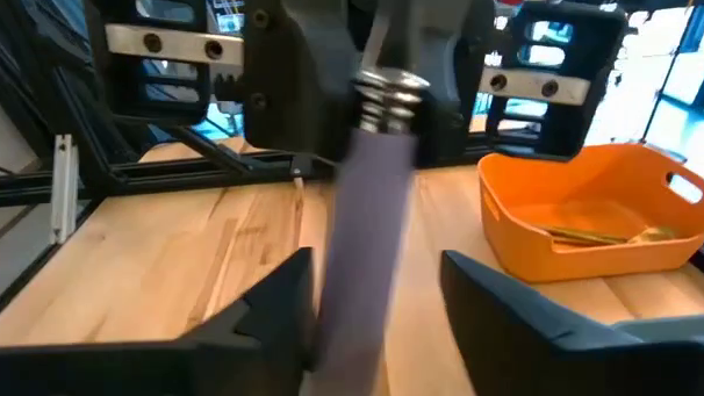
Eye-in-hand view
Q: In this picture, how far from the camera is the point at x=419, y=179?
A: Approximately 556 millimetres
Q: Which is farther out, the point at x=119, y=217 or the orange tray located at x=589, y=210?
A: The point at x=119, y=217
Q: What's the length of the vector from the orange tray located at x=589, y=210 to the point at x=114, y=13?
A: Approximately 497 millimetres
